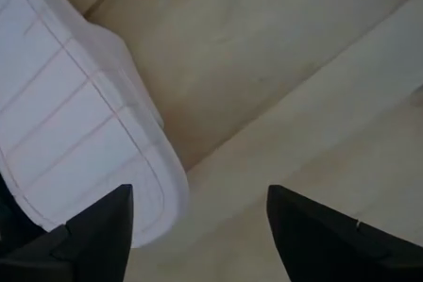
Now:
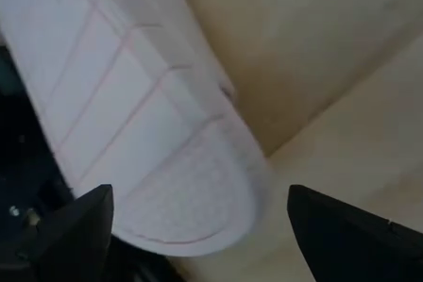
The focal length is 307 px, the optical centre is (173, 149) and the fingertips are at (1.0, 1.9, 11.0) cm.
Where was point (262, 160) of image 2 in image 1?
[185, 175]
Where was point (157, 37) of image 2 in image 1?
[116, 80]
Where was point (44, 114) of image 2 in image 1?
out of view
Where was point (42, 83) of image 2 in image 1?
out of view
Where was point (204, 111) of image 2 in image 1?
[147, 137]
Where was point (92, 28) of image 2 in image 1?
[58, 63]
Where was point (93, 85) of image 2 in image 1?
[53, 108]
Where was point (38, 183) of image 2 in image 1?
out of view
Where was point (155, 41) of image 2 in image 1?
[114, 83]
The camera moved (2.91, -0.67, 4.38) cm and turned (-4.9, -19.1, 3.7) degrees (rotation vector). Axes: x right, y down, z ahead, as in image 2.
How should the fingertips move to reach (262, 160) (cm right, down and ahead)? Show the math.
In image 1: (185, 175)
Lens distortion: small
Without the rotation = (185, 175) rotated by (4.9, 19.1, -3.7) degrees = (294, 145)
Disparity in x = 294 − 262 = 32 px
Pixels from centre = 294 − 173 = 121 px
Depth = (focal length × move right − pixels from centre × move ahead) / disparity = (307 × 2.91 − 121 × 4.38) / 32 = (893.37 − 529.98) / 32 = 363.39 / 32 = 11.4 cm
Right of the camera = (x − centre x) × depth / focal length = (262 − 173) × 11.4 / 307 = 3.3 cm
Down from the camera = (y − centre y) × depth / focal length = (160 − 149) × 11.4 / 307 = 0.4 cm
Offset = (right, down, depth) − fingertips = (3.3, 0.4, 11.4) − (1.0, 1.9, 11.0) = (2.3, -1.5, 0.4) cm
Between the fingers? maybe
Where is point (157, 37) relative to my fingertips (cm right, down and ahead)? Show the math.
In image 1: (116, 80)
Lens distortion: small
Without the rotation = (116, 80) rotated by (4.9, 19.1, -3.7) degrees = (214, 53)
Disparity in x = 214 − 157 = 57 px
Pixels from centre = 214 − 173 = 41 px
Depth = (focal length × move right − pixels from centre × move ahead) / disparity = (307 × 2.91 − 41 × 4.38) / 57 = (893.37 − 179.58) / 57 = 713.79 / 57 = 12.5 cm
Right of the camera = (x − centre x) × depth / focal length = (157 − 173) × 12.5 / 307 = -0.7 cm
Down from the camera = (y − centre y) × depth / focal length = (37 − 149) × 12.5 / 307 = -4.6 cm
Offset = (right, down, depth) − fingertips = (-0.7, -4.6, 12.5) − (1.0, 1.9, 11.0) = (-1.7, -6.5, 1.5) cm
Between the fingers? no
